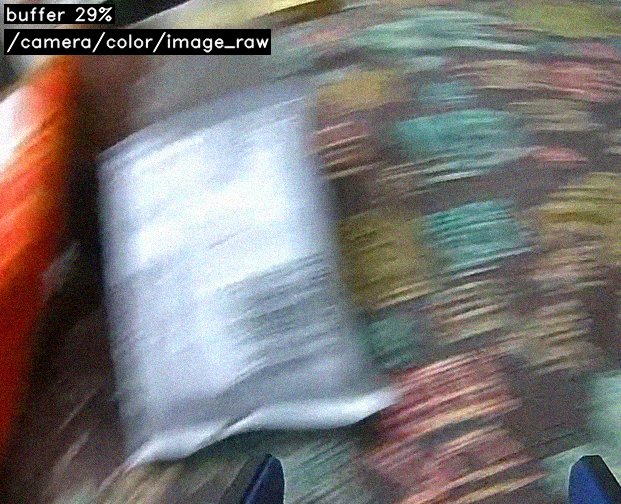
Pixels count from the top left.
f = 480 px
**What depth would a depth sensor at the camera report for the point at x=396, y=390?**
146 mm

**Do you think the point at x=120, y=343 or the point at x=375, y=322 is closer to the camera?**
the point at x=375, y=322

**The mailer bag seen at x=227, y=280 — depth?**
157 mm

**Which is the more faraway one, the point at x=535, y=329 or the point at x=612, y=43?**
the point at x=612, y=43

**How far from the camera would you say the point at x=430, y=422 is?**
135 mm

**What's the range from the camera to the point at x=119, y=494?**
146 mm

